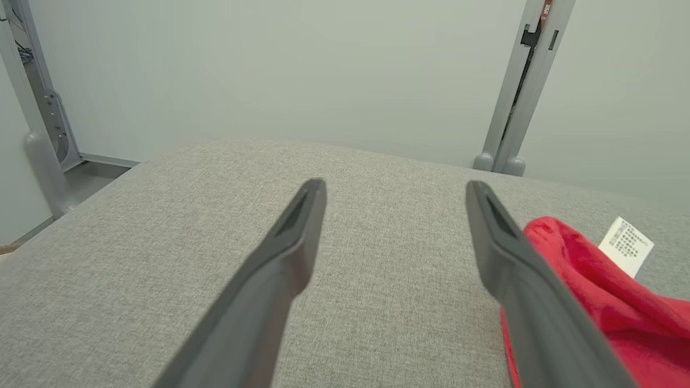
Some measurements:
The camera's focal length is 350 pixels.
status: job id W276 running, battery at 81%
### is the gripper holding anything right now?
no, its fingers are open with nothing between them.

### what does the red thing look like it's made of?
soft fabric

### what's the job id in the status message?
W276

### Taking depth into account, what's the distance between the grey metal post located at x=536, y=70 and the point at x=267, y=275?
About 69.5 centimeters.

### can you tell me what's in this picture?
two grey gripper fingers reach over a grey fabric-like surface, with a bright red cloth item with a white tag at the right and pale panels with metal posts behind.

